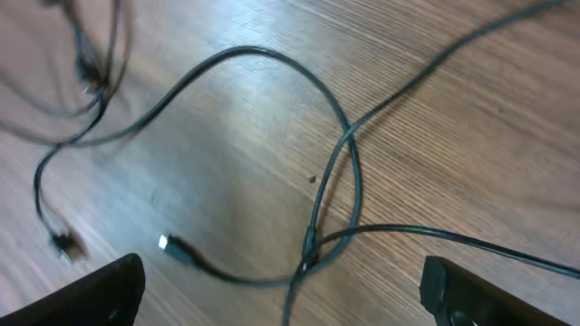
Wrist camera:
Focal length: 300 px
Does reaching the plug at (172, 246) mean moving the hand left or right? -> Left.
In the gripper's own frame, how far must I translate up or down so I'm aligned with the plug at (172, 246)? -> 8cm down.
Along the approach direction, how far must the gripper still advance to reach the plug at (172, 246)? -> 10cm.
